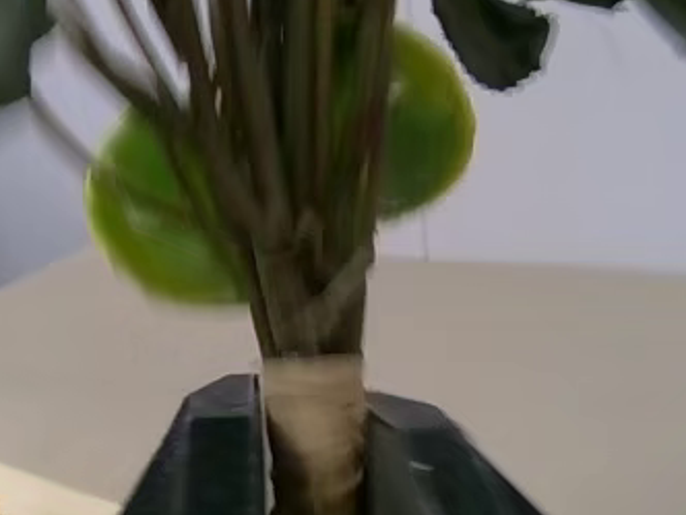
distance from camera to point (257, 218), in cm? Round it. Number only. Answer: 9
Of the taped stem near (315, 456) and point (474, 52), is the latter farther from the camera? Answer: yes
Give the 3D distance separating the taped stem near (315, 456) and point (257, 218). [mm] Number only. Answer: 27
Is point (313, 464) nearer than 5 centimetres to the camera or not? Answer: no
